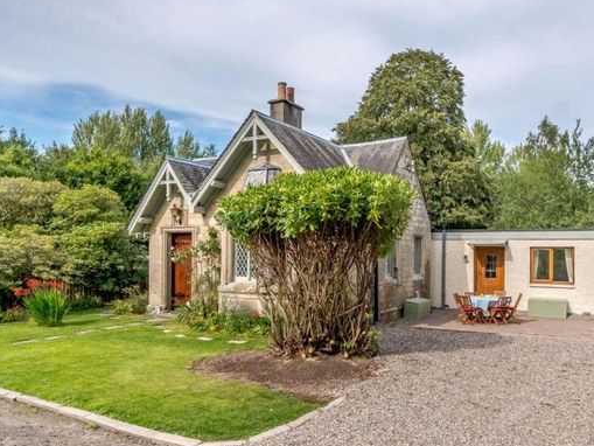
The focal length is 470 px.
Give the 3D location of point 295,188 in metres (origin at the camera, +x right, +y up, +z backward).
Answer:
(0.01, 0.60, -8.16)

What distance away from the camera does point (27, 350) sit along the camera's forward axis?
1027 centimetres

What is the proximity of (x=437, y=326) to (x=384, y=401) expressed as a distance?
7157 mm

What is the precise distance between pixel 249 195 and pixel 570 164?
24.1m

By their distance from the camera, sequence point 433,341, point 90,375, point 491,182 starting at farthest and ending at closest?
point 491,182
point 433,341
point 90,375

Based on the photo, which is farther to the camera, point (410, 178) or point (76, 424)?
point (410, 178)

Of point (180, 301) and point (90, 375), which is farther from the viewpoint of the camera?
point (180, 301)

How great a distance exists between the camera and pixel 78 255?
1787cm

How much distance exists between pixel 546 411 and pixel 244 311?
903 cm

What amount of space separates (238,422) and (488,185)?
84.3ft

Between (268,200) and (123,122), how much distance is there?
134 feet

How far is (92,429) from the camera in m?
5.93

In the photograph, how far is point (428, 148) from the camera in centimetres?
2608

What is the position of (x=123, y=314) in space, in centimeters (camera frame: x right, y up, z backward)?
(-575, -310, -1642)

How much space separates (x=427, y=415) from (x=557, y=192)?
77.3 feet

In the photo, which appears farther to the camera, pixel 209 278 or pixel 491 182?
pixel 491 182

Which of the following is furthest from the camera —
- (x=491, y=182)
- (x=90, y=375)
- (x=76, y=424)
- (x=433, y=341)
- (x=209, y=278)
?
(x=491, y=182)

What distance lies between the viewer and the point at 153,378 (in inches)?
311

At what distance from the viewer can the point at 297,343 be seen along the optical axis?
8.70 metres

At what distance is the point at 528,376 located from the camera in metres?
7.45

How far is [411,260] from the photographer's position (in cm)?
1598

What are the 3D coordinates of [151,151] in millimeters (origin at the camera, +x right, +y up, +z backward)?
(-13845, 6913, -47412)

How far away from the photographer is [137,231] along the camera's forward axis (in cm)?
1696
